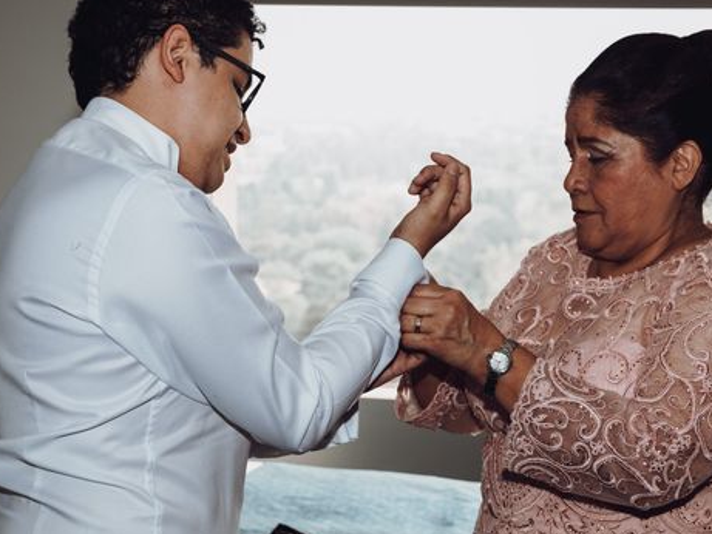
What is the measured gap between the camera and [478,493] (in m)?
2.99

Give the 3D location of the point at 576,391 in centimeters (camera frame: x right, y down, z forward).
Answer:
(29, 16, 150)

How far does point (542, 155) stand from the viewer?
382cm

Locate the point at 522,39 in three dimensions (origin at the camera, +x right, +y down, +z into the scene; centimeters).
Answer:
(55, -75, 377)

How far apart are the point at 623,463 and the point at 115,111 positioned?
2.54ft

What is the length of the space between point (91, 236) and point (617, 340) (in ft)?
2.46

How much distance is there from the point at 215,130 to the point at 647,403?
2.15ft

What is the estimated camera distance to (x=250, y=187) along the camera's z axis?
13.6 feet

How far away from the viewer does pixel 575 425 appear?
1.48m

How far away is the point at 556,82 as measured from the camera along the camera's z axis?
3780 millimetres

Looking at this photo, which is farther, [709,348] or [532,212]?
[532,212]

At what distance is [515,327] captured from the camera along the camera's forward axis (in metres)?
1.80

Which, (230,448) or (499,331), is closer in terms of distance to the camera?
(230,448)

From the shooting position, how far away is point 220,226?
1.33m

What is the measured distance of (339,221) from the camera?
13.3 ft

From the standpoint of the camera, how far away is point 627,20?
11.9ft

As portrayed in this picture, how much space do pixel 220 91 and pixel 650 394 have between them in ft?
2.21

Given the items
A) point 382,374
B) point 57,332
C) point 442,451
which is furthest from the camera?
point 442,451

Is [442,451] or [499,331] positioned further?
[442,451]

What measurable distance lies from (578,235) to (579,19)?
2.11 meters

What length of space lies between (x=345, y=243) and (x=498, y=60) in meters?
0.82

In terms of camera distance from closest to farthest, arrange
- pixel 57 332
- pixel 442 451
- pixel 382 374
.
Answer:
pixel 57 332, pixel 382 374, pixel 442 451

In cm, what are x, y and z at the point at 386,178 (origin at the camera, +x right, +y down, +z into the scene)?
(11, -31, 397)
